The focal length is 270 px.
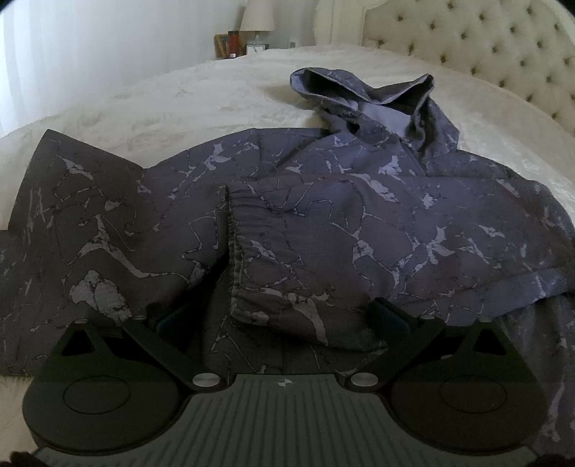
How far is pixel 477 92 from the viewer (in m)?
0.629

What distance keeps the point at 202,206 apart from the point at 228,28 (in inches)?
62.14

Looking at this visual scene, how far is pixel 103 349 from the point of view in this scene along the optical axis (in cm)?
6.4

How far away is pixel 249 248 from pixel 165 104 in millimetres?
324

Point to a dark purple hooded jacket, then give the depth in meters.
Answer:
(359, 223), 0.172 meters

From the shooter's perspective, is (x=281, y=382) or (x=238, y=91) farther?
(x=238, y=91)

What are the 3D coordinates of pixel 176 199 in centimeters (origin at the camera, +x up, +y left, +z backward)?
(3.0, 7.4, -17.2)

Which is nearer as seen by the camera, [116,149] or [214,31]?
[116,149]

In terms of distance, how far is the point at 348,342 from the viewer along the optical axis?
118mm

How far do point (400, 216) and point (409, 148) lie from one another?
0.455 ft

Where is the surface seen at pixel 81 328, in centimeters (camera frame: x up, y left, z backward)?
(-3.1, 7.4, -7.2)

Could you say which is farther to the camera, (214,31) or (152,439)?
(214,31)

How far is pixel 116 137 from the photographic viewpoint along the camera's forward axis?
0.827 ft

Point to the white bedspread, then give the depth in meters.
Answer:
(179, 104), 0.329 meters

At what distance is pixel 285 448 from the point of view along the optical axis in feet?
0.134

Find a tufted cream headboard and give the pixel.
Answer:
(484, 43)

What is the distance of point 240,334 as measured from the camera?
11.9 cm

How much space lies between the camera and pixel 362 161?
0.783 ft

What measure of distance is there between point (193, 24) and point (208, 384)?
1.542 meters

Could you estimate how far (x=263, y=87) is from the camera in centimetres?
40.4

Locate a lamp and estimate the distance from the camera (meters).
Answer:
(257,18), 1.052 meters
